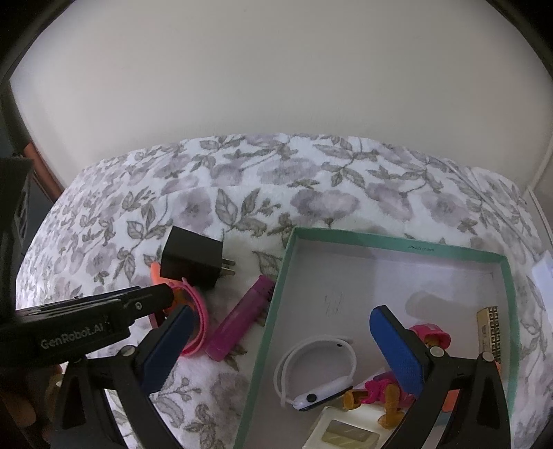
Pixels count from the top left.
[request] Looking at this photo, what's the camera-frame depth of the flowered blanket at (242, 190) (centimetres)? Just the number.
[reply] 24.1
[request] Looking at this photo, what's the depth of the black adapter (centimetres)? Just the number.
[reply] 16.2
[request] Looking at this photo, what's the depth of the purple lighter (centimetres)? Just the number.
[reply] 15.5
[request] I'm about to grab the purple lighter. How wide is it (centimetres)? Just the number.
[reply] 1.9
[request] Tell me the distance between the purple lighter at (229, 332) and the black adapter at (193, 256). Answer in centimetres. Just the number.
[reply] 6.8
